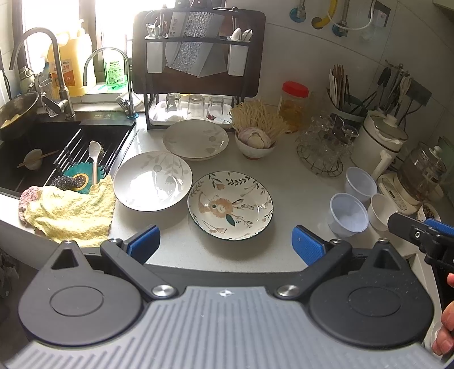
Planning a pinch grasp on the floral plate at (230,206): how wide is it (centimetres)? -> Probably around 18.0cm.
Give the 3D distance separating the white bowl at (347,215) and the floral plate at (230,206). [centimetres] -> 31.5cm or so.
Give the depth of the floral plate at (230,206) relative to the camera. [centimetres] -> Depth: 46.1cm.
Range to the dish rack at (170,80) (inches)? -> 23.2in.
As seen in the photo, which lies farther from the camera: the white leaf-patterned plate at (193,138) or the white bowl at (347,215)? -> The white leaf-patterned plate is the farther one.
